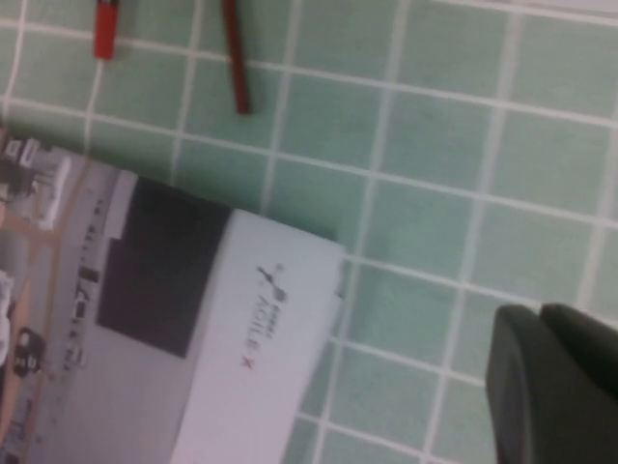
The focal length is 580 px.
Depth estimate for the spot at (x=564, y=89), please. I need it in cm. Roughly 24.9 centimeters.
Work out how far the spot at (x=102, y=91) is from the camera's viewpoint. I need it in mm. Roughly 298 millimeters.
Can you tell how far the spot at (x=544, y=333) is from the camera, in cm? Roughly 9.9 centimeters.
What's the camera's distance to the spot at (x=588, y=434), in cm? Roughly 7.0 centimeters.
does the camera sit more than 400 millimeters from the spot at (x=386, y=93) Nope.
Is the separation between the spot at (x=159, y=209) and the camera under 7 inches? Nope.
